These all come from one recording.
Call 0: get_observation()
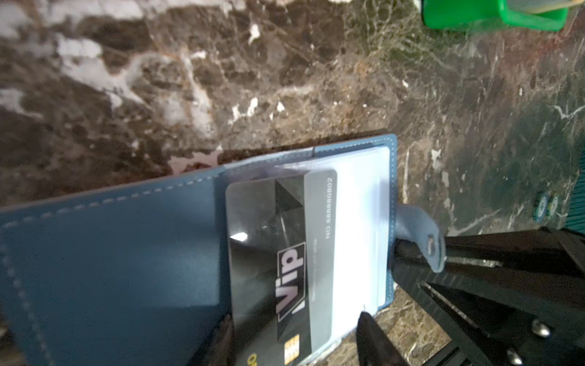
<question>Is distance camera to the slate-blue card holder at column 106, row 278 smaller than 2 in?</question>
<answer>no</answer>
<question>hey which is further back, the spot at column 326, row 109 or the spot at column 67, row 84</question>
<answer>the spot at column 326, row 109</answer>
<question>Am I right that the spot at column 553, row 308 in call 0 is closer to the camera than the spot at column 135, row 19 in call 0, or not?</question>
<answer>no</answer>
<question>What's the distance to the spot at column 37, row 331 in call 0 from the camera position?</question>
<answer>2.7 in</answer>
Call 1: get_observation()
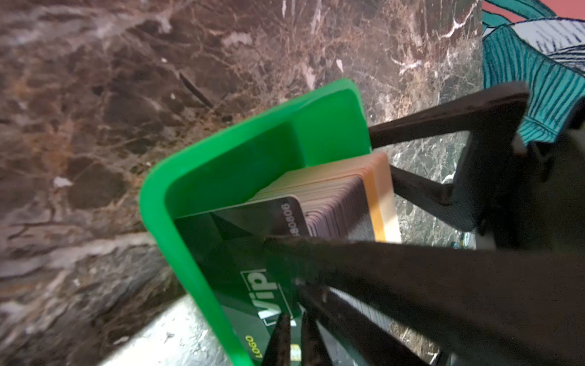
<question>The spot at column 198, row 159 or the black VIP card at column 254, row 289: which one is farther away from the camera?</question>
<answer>the black VIP card at column 254, row 289</answer>
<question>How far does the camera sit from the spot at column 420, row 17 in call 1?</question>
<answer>9.1 in</answer>
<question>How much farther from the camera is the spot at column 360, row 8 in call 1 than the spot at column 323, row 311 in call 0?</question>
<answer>2.0 in</answer>
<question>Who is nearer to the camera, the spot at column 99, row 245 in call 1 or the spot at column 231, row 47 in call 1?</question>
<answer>the spot at column 99, row 245 in call 1</answer>
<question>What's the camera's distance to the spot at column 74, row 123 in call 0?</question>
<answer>2.7 in</answer>
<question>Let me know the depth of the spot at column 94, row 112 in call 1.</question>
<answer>3.2 in</answer>
